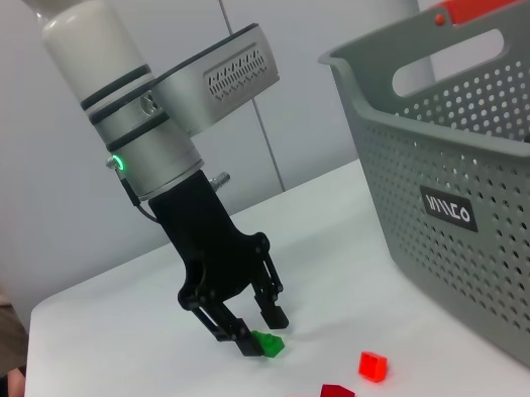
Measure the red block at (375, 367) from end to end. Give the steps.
True span ≈ 1.9 cm
Edge pixels: (360, 362), (385, 371)
Span in the image = √((385 - 360)² + (371 - 362)²) = 27 px
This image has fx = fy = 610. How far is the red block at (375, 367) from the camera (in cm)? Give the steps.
Depth = focal length · true span / span in the image = 610 · 1.9 / 27 = 42.9 cm
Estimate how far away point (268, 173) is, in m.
0.856
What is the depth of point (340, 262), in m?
0.598
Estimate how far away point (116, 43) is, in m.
0.433
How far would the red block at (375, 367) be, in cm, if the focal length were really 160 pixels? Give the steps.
Depth = focal length · true span / span in the image = 160 · 1.9 / 27 = 11.3 cm
